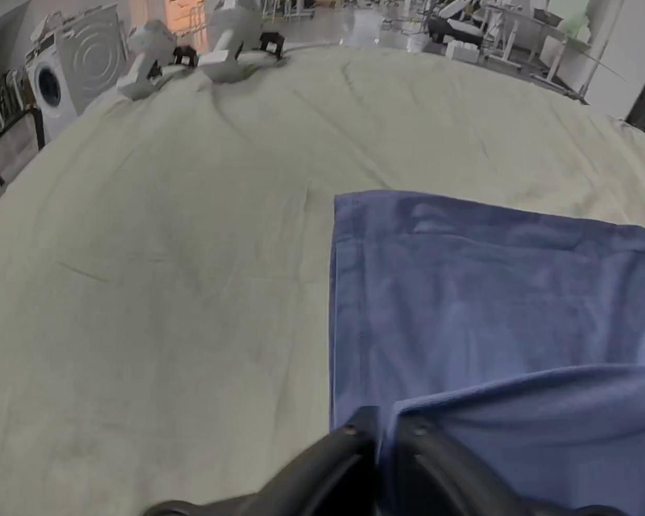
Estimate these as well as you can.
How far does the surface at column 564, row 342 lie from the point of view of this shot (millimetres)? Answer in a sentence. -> Measured from the camera, the surface at column 564, row 342 is 153 millimetres away.
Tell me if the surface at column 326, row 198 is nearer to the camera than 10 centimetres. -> no
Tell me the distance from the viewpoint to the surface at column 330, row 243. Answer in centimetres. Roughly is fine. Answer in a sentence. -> From the lens, the surface at column 330, row 243 is about 22 centimetres away.
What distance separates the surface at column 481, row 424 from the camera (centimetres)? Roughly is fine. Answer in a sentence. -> The surface at column 481, row 424 is at a depth of 12 centimetres.
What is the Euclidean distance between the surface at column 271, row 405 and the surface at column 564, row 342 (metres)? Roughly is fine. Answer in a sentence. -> In the real scene, the surface at column 271, row 405 and the surface at column 564, row 342 are separated by 0.20 metres, point to point.
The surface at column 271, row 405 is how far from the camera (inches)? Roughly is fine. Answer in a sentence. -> The surface at column 271, row 405 is at a depth of 6 inches.
